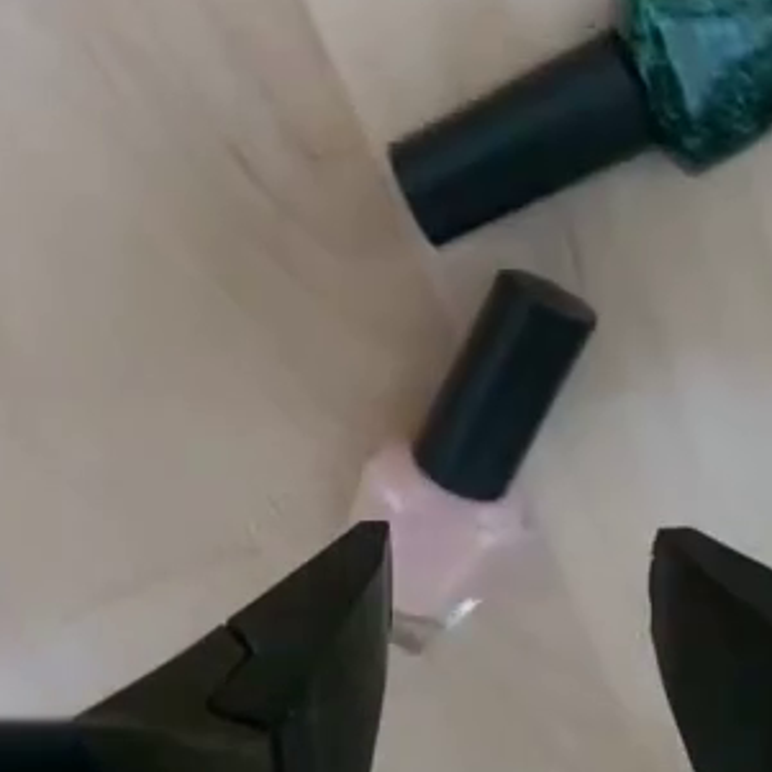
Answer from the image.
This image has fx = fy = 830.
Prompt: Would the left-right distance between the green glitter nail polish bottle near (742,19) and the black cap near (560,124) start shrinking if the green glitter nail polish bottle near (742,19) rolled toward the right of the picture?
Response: No.

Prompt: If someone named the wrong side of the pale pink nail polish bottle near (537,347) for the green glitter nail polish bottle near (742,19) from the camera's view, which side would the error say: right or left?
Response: Left.

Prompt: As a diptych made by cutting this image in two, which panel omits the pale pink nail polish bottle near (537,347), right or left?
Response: Left.

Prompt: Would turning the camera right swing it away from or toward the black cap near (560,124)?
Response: Toward.

